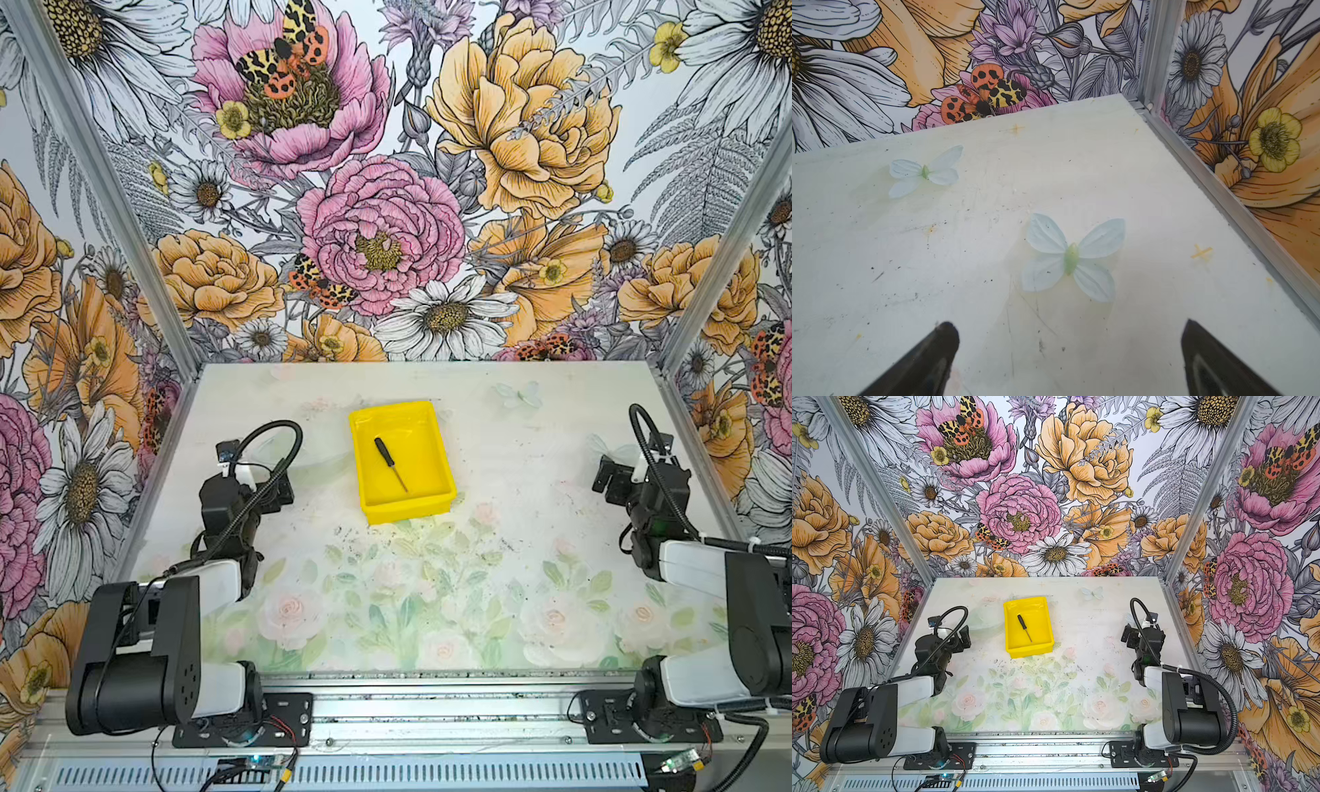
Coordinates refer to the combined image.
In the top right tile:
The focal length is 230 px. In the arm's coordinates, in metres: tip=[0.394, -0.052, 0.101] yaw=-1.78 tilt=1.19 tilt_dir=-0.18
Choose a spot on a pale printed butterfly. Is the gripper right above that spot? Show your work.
Pale printed butterfly: at (1071, 258)
Where the gripper would land: (1076, 366)
Offset right in the picture: about -0.002 m
Offset up in the picture: about 0.079 m
Picture right, in the arm's axes = (cos(yaw), sin(yaw)) = (cos(-1.78), sin(-1.78)) = (-0.208, -0.978)
Picture up, in the arm's axes = (-sin(yaw), cos(yaw)) = (0.978, -0.208)
Move = offset right * picture right + offset up * picture up = -0.002 * (-0.208, -0.978) + 0.079 * (0.978, -0.208) = (0.078, -0.014) m
Goal = tip + move = (0.394, -0.052) + (0.078, -0.014) = (0.472, -0.066) m
Distance to move = sqrt(0.078^2 + (-0.014)^2) = 0.079 m
Lined up (within 0.02 m)? 0.079 >= 0.02, so no
